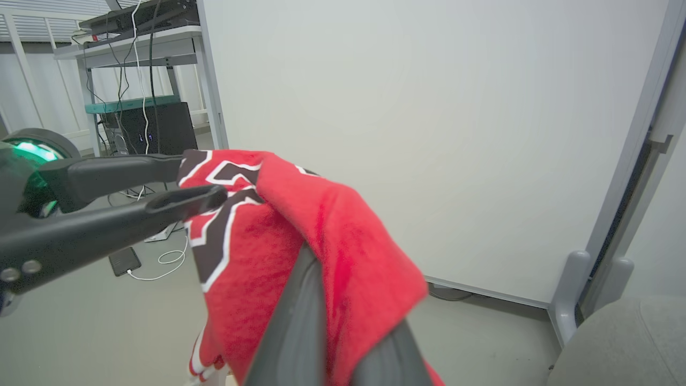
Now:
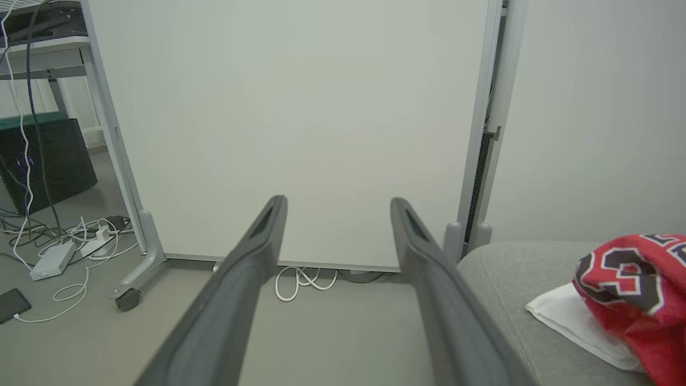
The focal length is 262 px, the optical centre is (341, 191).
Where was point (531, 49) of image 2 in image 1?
out of view
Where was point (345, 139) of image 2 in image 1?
[452, 137]
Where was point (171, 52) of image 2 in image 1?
[274, 38]
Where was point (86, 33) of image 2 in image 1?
[198, 23]
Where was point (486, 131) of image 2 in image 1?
[649, 139]
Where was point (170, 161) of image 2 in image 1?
[263, 148]
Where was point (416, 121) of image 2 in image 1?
[549, 121]
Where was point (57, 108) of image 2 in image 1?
[172, 92]
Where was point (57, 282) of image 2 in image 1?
[162, 246]
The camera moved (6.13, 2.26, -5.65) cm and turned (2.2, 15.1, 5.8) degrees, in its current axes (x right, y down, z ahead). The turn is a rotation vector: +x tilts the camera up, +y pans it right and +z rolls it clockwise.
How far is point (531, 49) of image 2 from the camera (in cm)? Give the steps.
In image 1: out of view, so can't triangulate
Estimated depth ≈ 54.2 cm
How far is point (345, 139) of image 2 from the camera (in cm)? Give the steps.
In image 1: (452, 137)
Lens distortion: small
Corrected for the turn = (452, 137) rotated by (-2.2, -15.1, -5.8) degrees = (372, 144)
Disparity in x = 372 - 345 = 27 px
Pixels from centre = 372 - 341 = 31 px
Depth = (focal length * move right - pixels from centre * move ahead) / disparity = (262 * 6.13 - 31 * (-5.65)) / 27 = (1606.06 - (-175.15)) / 27 = 1781.21 / 27 = 66.0 cm
